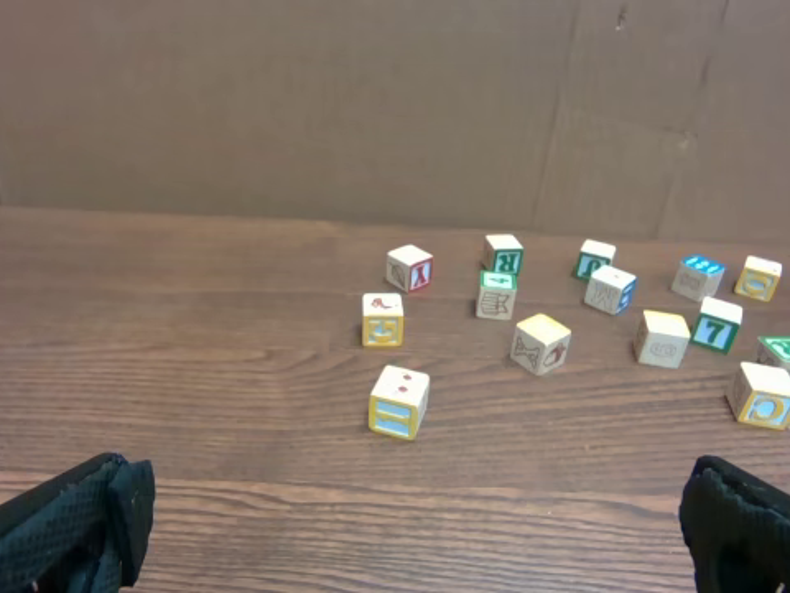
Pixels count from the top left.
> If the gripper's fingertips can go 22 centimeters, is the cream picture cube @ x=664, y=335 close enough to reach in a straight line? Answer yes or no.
No
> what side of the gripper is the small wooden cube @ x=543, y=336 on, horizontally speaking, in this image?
Right
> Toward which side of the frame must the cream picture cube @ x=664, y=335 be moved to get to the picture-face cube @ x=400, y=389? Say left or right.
Left
